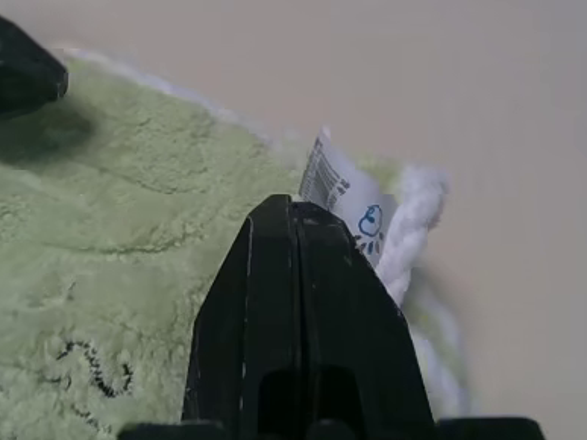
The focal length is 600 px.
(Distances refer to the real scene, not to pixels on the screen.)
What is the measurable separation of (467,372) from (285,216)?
9.4cm

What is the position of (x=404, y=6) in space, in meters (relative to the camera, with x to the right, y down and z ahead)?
(0.056, -0.107, 0.299)

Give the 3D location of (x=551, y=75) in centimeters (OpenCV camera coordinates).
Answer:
(11.5, -6.5, 27.6)

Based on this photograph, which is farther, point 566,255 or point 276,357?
point 566,255

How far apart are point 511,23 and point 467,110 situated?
7.8cm

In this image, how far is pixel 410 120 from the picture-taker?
0.799 feet

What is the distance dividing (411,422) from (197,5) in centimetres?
25.0

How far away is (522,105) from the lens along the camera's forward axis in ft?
0.849

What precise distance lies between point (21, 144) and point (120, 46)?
3.62 inches

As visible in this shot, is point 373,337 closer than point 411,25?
Yes

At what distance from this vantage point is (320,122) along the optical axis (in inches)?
9.34

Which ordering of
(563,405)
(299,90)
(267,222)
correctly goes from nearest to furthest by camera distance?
(267,222) → (563,405) → (299,90)

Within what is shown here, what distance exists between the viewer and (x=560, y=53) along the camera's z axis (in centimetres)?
28.8

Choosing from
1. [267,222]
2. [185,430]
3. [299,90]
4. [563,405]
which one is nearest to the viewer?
[185,430]

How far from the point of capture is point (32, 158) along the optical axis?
6.96 inches

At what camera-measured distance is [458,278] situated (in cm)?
19.9

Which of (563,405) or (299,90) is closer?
(563,405)

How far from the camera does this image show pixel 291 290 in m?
0.091

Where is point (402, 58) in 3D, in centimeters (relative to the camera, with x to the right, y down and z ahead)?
(4.9, -7.3, 27.1)

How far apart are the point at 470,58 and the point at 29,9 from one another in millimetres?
207

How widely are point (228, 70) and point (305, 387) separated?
19.4cm

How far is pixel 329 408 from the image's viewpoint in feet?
0.260

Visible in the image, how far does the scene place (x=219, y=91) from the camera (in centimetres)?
24.1
